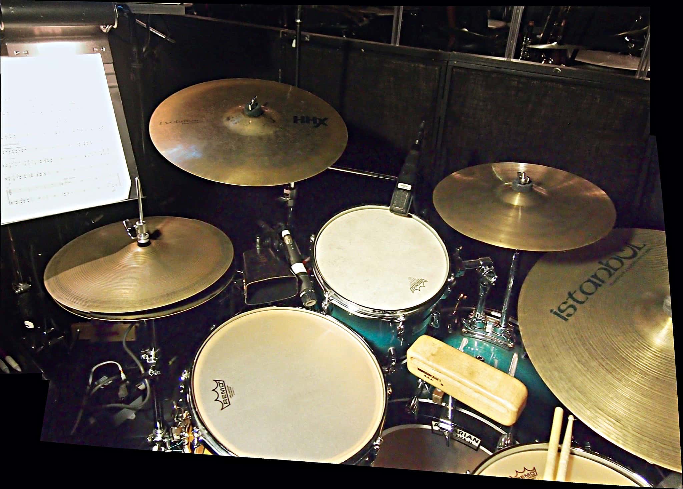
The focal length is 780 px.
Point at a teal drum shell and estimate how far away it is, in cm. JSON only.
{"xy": [382, 276], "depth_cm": 157.8}
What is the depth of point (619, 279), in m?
1.47
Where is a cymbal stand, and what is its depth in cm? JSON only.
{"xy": [150, 326], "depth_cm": 161.8}
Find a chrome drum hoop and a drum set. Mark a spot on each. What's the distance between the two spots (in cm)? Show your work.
Chrome drum hoop: pixel (220, 450), depth ≈ 135.1 cm
Drum set: pixel (393, 309), depth ≈ 151.5 cm
Offset across the image ≈ 38.7 cm
Depth offset = 151.5 - 135.1 = 16.4 cm
Distance = √(offset across the image² + depth offset²) = √(38.7² + 16.4²) = 42.0 cm
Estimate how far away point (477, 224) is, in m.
1.52
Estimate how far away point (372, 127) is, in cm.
170.5
